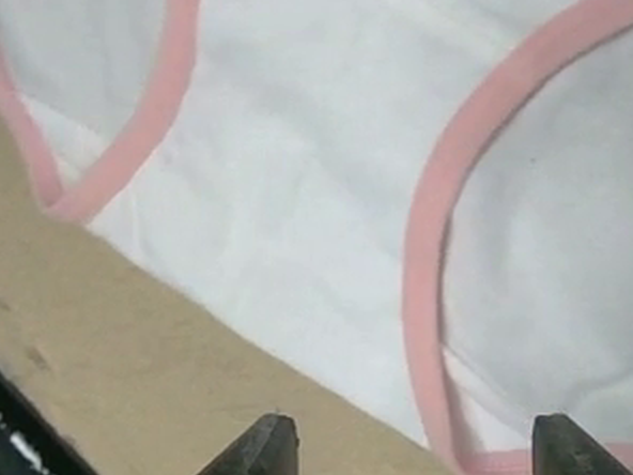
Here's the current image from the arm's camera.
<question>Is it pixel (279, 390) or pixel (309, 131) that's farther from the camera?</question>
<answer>pixel (279, 390)</answer>
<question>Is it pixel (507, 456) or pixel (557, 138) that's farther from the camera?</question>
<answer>pixel (507, 456)</answer>
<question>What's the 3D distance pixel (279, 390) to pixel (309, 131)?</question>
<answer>73 mm</answer>
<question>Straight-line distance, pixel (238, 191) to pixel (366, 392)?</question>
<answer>58 mm</answer>
